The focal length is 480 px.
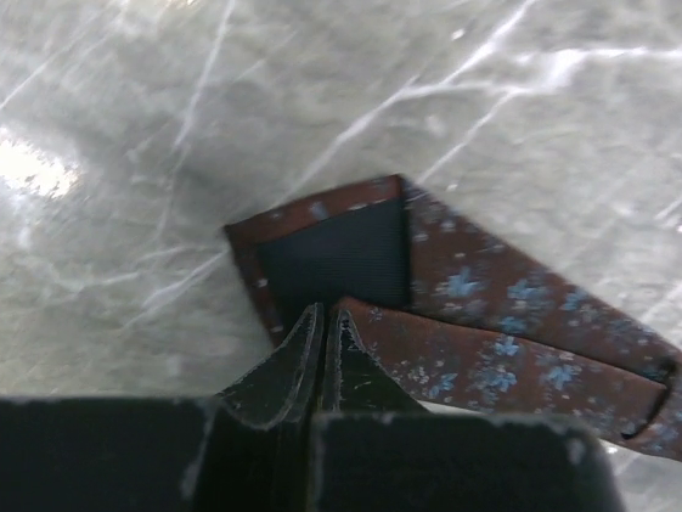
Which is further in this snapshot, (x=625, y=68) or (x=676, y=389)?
(x=676, y=389)

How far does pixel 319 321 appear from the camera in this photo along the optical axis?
0.128 meters

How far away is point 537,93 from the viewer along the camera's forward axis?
171 mm

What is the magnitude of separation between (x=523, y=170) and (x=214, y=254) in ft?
0.388

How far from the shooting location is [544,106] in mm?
173

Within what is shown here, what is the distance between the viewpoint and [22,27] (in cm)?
11.2

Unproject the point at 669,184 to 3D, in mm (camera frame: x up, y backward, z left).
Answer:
(33, -215, -151)

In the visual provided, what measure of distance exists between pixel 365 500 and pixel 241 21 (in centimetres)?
12.9

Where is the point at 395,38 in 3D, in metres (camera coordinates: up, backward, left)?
(0.066, -0.145, -0.017)

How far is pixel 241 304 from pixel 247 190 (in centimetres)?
3.9

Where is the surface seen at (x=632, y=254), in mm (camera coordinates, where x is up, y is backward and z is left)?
(1, -223, -139)

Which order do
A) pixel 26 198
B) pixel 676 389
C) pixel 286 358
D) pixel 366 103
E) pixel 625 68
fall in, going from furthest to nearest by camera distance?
pixel 676 389, pixel 625 68, pixel 366 103, pixel 26 198, pixel 286 358

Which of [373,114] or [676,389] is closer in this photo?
[373,114]

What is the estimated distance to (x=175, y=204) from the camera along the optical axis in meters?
0.139

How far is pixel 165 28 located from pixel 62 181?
0.048 metres

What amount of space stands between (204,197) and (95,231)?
31mm

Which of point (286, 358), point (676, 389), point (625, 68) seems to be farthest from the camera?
point (676, 389)

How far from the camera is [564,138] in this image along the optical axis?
18.2 centimetres

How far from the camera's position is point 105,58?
0.120 m

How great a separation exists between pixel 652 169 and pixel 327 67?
0.157 metres

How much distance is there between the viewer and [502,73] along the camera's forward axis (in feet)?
0.533

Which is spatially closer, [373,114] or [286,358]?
[286,358]

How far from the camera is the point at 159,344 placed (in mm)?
153
